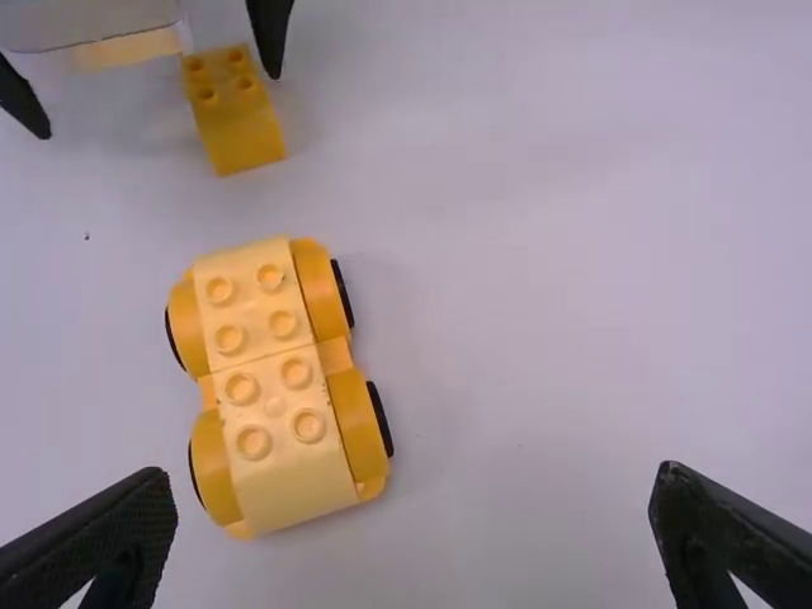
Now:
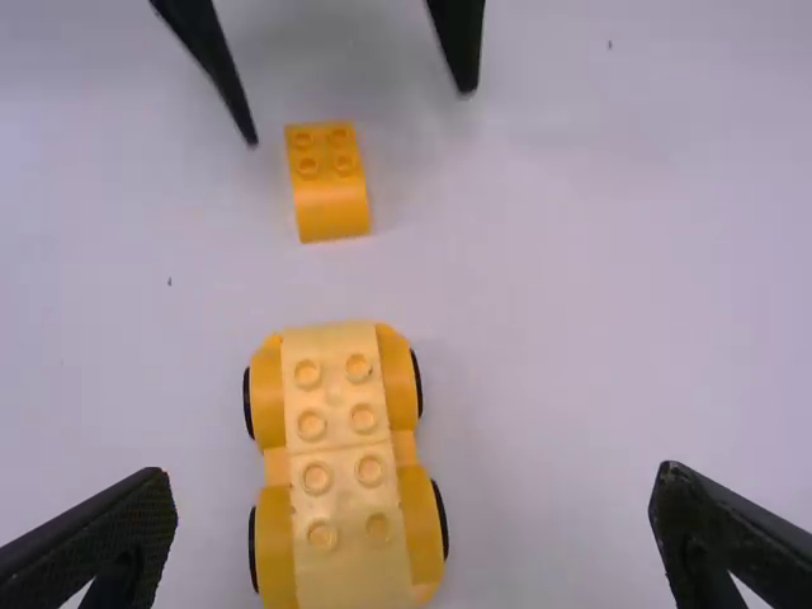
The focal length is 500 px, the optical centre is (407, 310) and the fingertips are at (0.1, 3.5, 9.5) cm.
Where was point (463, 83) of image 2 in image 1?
out of view
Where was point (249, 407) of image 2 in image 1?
[172, 337]
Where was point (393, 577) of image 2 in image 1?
[332, 476]
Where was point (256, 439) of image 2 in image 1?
[187, 368]
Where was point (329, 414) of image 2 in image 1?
[247, 326]
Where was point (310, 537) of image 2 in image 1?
[241, 445]
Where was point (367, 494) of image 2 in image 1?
[294, 396]
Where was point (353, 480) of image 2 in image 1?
[278, 385]
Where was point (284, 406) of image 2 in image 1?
[202, 326]
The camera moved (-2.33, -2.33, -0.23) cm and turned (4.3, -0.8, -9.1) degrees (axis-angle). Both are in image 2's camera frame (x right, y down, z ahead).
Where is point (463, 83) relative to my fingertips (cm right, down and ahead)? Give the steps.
In image 1: out of view, so can't triangulate
Estimated depth ~ 21.5 cm
Right of the camera = (x - centre x) * depth / focal length = (463 - 407) * 21.5 / 500 = 2.4 cm
Down from the camera = (y - centre y) * depth / focal length = (83 - 310) * 21.5 / 500 = -9.8 cm
Offset = (right, down, depth) - fingertips = (2.4, -9.8, 21.5) - (0.1, 3.5, 9.5) = (2.3, -13.3, 12.0) cm
Would closing now pinch that exact spot? no
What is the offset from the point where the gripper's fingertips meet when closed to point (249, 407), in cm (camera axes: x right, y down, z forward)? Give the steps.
In image 1: (172, 337)
Lens distortion: small
With the camera's turn undone = (172, 337) rotated by (-4.3, 0.8, 9.1) degrees = (175, 337)
Shift in x = 175 - 249 = -74 px
Pixels from centre = 175 - 407 = -232 px
Depth = (focal length * move right - pixels from centre * move ahead) / shift = (500 * (-2.33) - (-232) * (-0.23)) / (-74) = (-1165 - 53.36) / (-74) = -1218.36 / (-74) = 16.5 cm
Right of the camera = (x - centre x) * depth / focal length = (249 - 407) * 16.5 / 500 = -5.2 cm
Down from the camera = (y - centre y) * depth / focal length = (407 - 310) * 16.5 / 500 = 3.2 cm
Offset = (right, down, depth) - fingertips = (-5.2, 3.2, 16.5) - (0.1, 3.5, 9.5) = (-5.3, -0.3, 7.0) cm
Would closing now pinch that exact spot? no
